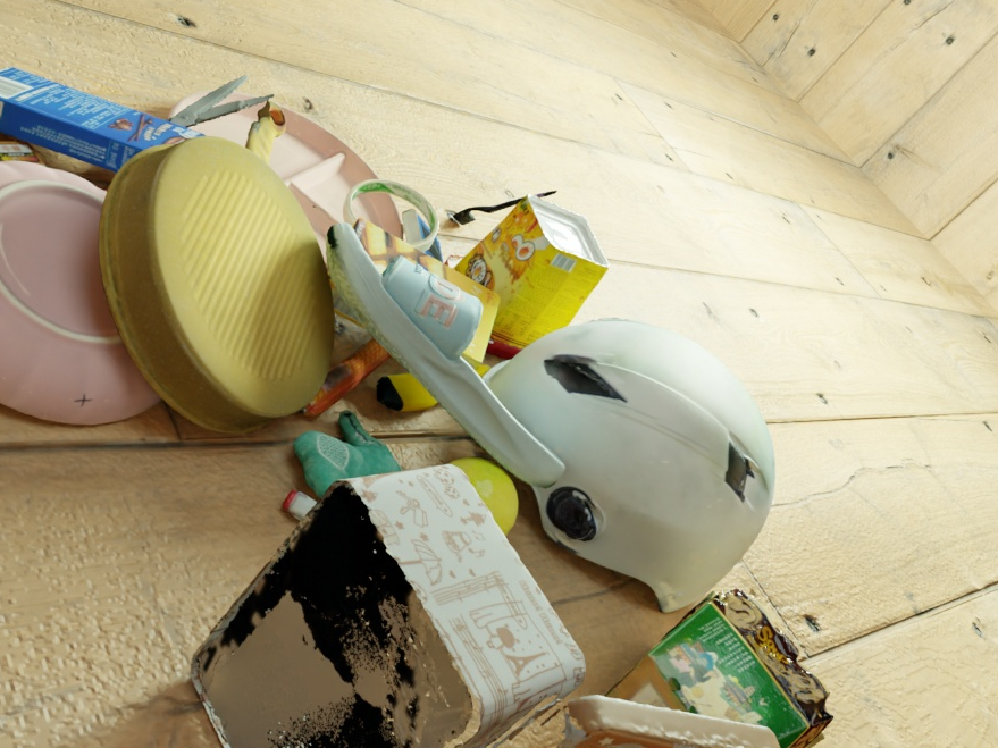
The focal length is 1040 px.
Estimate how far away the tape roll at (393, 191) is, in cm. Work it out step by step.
Edges: (346, 195), (439, 229)
Actual size ≈ 8.7 cm
Size in pixels = √((439 − 346)² + (229 − 195)²) = 99 px
Depth = focal length × actual size ÷ size in pixels = 1040 × 8.7 ÷ 99 = 91.4 cm
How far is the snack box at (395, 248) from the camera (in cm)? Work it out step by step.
Edges: (327, 260), (493, 330)
Actual size ≈ 14.6 cm
Size in pixels = √((493 − 327)² + (330 − 260)²) = 180 px
Depth = focal length × actual size ÷ size in pixels = 1040 × 14.6 ÷ 180 = 84.4 cm
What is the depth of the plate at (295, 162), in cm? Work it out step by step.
Edges: (250, 107), (393, 235)
Actual size ≈ 16.9 cm
Size in pixels = √((393 − 250)² + (235 − 107)²) = 192 px
Depth = focal length × actual size ÷ size in pixels = 1040 × 16.9 ÷ 192 = 91.5 cm
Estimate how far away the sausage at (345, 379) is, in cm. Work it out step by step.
Edges: (302, 413), (382, 346)
Actual size ≈ 8.0 cm
Size in pixels = √((382 − 302)² + (413 − 346)²) = 104 px
Depth = focal length × actual size ÷ size in pixels = 1040 × 8.0 ÷ 104 = 80.0 cm
